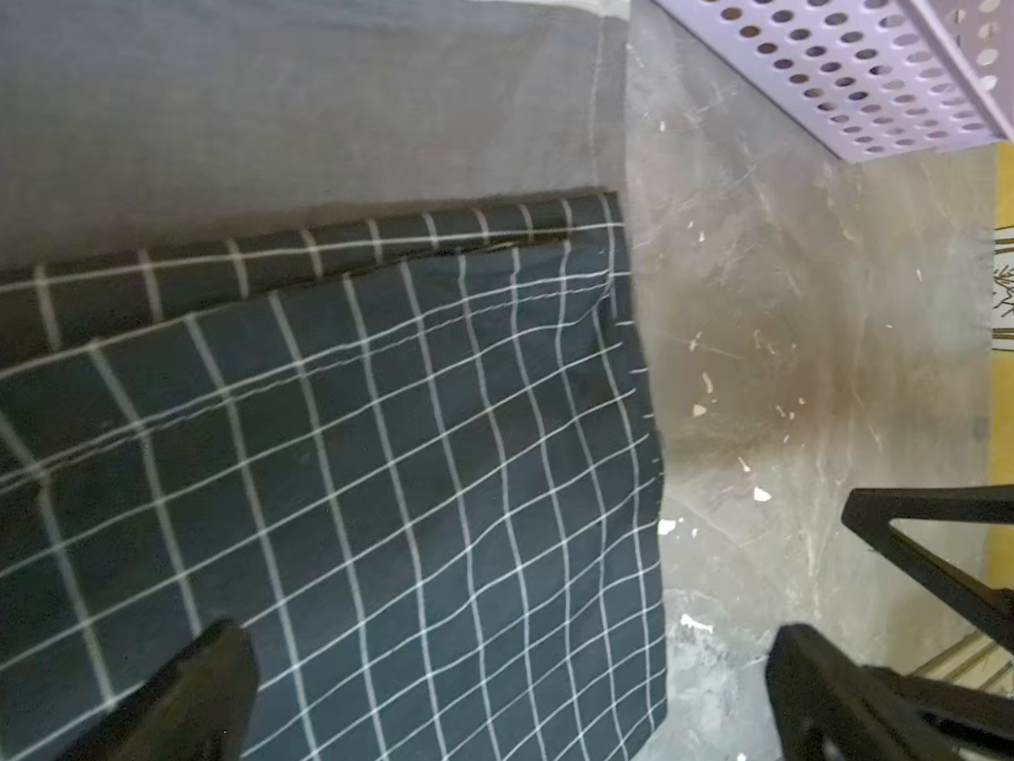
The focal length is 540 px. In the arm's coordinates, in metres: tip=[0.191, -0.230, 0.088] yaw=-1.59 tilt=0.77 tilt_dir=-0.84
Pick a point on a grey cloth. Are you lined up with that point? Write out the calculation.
Grey cloth: pixel (142, 84)
Going straight down, the gripper lands at: (372, 552)
Offset right in the picture ≈ -0.052 m
Offset up in the picture ≈ 0.104 m
Picture right, in the arm's axes = (cos(yaw), sin(yaw)) = (cos(-1.59), sin(-1.59)) = (-0.019, -1.000)
Picture up, in the arm's axes = (-sin(yaw), cos(yaw)) = (1.000, -0.019)
Move = offset right × picture right + offset up × picture up = -0.052 × (-0.019, -1.000) + 0.104 × (1.000, -0.019) = (0.105, 0.050) m
Target = tip + move = (0.191, -0.230) + (0.105, 0.050) = (0.296, -0.180) m
Distance to move = √(0.105² + 0.050²) = 0.116 m
Lined up (within 0.02 m)? 0.116 ≥ 0.02, so no
